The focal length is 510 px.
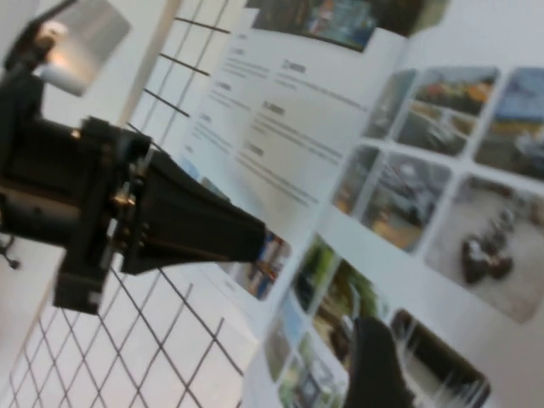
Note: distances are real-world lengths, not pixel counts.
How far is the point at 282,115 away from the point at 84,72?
135 mm

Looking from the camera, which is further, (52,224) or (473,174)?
(52,224)

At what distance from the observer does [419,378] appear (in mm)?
189

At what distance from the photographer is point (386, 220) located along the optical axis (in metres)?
0.23

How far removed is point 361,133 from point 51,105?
60.8cm

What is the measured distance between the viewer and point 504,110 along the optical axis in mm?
197

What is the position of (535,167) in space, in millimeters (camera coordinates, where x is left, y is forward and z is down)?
(-92, 180, -17)

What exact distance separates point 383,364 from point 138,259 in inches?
7.93

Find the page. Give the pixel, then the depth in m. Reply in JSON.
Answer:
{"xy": [460, 195], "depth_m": 0.199}

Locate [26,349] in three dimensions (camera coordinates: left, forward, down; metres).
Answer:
(0.267, 0.571, 0.148)

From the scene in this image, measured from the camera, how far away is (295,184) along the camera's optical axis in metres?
0.32

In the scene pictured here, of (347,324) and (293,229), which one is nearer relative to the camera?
(347,324)

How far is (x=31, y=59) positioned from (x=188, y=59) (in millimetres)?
266

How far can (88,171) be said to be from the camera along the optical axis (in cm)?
25.0

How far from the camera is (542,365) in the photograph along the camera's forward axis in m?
0.16

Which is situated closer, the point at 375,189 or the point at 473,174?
the point at 473,174

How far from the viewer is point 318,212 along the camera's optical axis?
0.31m

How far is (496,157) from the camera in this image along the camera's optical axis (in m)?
0.19
